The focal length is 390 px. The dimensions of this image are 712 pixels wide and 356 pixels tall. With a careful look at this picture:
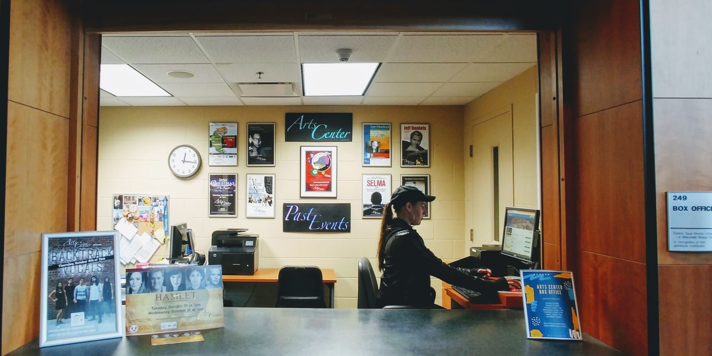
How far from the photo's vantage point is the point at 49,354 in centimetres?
123

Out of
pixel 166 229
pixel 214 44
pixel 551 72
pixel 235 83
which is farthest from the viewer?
pixel 166 229

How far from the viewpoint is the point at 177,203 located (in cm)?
437

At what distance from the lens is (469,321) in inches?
74.2

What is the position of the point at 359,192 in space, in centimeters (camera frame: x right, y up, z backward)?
(-1, -17, -466)

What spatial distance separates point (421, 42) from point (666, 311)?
197 cm

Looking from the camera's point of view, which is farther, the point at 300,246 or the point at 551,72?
the point at 300,246

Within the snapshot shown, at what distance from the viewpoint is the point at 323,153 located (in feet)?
15.1

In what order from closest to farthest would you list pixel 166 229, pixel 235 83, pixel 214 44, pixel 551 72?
1. pixel 551 72
2. pixel 214 44
3. pixel 235 83
4. pixel 166 229

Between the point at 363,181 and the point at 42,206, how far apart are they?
3529 millimetres

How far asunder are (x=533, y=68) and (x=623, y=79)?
1.93 m

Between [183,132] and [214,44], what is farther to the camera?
[183,132]

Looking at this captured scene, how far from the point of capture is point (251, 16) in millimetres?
1665

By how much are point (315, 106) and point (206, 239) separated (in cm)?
204

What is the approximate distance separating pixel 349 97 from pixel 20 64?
3262 mm

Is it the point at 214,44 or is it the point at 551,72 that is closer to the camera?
the point at 551,72

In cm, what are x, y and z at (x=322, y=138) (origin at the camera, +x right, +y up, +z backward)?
(-44, 46, -461)

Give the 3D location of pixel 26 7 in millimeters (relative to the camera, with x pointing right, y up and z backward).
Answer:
(-1253, 651, -1303)

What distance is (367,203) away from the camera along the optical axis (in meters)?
4.67

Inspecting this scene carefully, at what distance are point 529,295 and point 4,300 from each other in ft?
6.49

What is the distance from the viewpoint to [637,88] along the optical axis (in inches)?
60.9

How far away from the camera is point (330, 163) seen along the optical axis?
461cm

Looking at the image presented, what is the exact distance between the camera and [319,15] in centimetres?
170
